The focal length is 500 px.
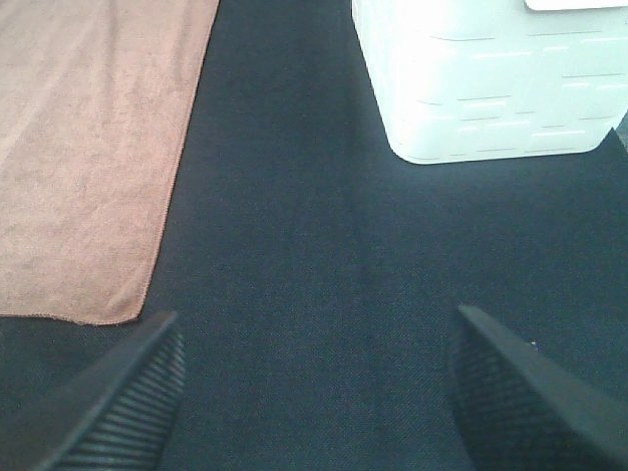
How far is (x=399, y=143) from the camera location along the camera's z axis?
1.558 feet

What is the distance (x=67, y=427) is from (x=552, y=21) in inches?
15.61

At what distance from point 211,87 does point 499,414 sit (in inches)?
20.39

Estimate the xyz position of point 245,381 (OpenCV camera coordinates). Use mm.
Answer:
(-48, 101, 356)

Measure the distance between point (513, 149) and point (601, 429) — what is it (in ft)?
1.464

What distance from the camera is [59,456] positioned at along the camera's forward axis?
0.214 feet

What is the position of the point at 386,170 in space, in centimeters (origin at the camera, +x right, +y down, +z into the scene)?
(7.0, -6.3, 48.1)

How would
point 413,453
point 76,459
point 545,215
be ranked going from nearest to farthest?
point 76,459 < point 413,453 < point 545,215

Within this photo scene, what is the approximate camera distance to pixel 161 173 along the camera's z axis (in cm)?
47.2

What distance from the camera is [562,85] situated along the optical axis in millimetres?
414

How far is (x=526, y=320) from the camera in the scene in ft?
1.265

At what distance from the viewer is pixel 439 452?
0.330 m

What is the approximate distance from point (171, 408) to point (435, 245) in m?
0.344

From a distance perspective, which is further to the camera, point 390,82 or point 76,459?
point 390,82

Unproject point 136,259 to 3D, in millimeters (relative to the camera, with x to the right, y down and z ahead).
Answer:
(-145, 20, 413)

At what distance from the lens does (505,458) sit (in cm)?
9.4

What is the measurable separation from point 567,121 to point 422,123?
0.132 meters

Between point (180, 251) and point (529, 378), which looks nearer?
point (529, 378)

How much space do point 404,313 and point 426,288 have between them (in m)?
0.030

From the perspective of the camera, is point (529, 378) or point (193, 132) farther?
point (193, 132)

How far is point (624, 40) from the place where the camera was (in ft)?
1.247

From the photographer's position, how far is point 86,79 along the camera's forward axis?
0.553 meters

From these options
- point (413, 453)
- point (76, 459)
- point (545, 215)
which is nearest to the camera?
point (76, 459)
